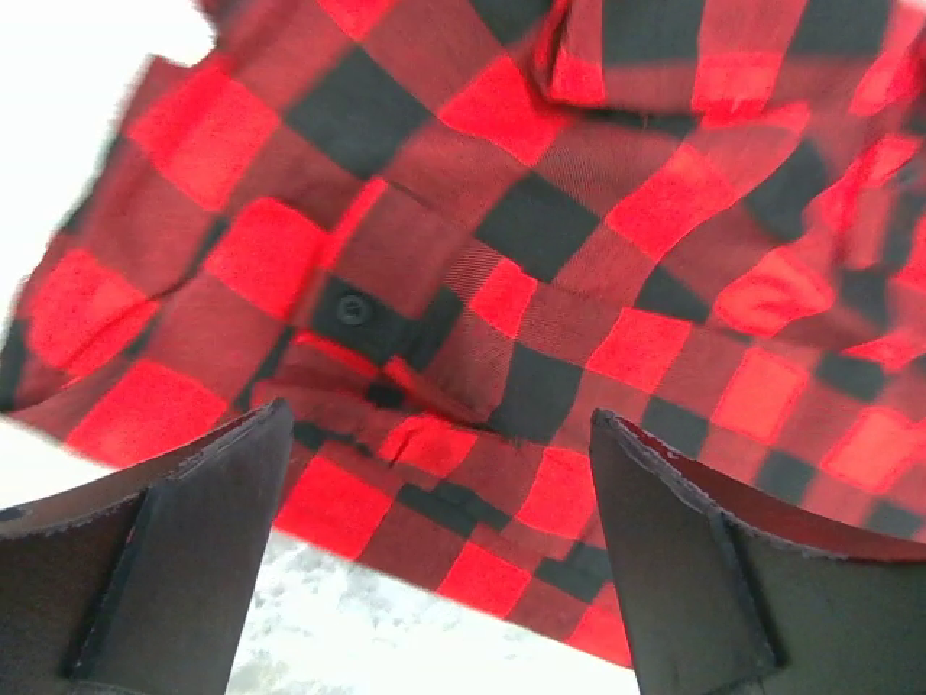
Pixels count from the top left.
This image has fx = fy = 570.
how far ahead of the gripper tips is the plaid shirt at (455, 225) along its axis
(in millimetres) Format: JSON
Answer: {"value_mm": 93}
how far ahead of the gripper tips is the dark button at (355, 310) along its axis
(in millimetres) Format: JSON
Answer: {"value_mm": 64}
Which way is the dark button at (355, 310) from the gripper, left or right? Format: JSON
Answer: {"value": "left"}
